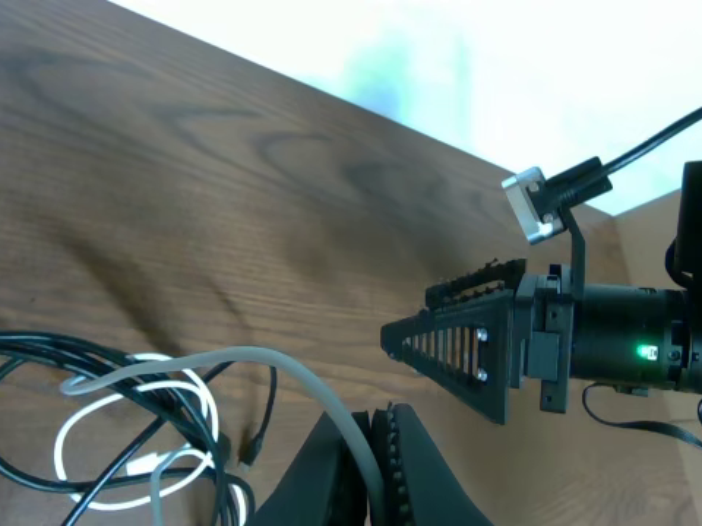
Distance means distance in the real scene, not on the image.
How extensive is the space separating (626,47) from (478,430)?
0.474m

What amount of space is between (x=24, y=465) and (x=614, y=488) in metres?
0.709

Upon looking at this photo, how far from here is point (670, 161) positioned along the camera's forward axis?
0.780m

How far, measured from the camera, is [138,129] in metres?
0.407

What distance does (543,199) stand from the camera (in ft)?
0.831

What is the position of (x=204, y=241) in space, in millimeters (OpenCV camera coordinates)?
(-124, -18, 409)

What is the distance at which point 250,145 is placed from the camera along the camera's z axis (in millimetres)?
472

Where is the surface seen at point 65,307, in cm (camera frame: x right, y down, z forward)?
(-19.6, 3.1, 33.2)

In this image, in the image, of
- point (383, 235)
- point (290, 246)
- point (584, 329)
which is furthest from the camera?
point (383, 235)

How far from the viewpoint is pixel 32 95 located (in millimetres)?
365

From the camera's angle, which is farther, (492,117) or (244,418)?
(492,117)

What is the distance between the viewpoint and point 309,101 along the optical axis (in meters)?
0.540

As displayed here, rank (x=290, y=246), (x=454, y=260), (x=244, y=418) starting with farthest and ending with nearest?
(x=454, y=260) > (x=290, y=246) > (x=244, y=418)

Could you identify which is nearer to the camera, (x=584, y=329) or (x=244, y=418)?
(x=584, y=329)

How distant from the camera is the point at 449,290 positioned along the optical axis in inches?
13.89

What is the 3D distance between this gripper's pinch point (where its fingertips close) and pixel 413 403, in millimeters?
413

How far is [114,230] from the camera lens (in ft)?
1.209

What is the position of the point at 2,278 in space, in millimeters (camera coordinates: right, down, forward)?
(-227, 10, 316)

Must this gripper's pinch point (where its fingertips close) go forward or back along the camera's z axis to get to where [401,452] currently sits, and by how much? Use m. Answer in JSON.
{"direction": "back", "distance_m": 0.023}

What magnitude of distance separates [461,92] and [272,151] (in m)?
0.256

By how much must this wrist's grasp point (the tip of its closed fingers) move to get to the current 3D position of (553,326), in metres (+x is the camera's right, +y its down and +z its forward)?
(0.099, -0.002, 0.140)

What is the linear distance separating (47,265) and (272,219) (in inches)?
7.41

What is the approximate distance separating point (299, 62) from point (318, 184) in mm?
137

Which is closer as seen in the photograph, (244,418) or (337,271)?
(244,418)

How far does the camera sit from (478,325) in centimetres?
23.7

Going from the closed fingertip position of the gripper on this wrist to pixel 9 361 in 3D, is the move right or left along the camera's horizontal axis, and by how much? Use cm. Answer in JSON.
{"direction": "left", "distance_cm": 21.2}

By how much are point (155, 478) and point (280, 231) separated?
0.758 ft
